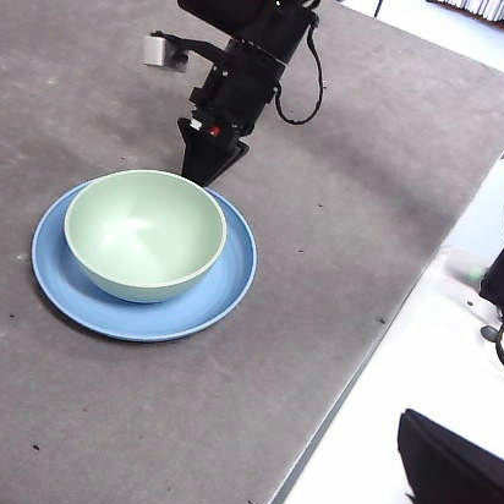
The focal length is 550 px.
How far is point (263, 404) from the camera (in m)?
0.45
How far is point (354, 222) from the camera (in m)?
0.61
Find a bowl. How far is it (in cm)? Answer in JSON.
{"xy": [143, 229], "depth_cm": 53.0}
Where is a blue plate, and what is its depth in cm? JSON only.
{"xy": [179, 317], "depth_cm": 48.2}
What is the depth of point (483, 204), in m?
0.66
